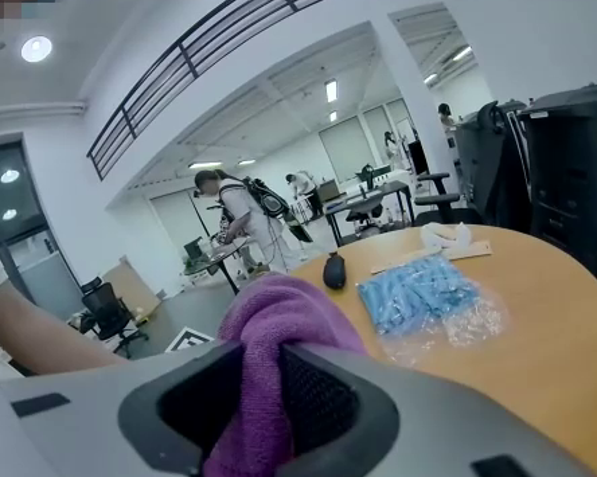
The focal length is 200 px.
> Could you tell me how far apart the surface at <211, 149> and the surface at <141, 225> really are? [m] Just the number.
2.31
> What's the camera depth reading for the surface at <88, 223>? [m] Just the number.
2.50
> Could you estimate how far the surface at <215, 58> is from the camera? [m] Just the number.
1.94
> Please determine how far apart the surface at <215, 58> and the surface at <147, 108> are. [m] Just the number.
1.33
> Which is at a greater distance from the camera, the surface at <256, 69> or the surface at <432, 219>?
surface at <256, 69>
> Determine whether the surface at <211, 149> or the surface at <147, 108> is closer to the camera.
surface at <147, 108>
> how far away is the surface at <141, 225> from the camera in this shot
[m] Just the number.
3.67
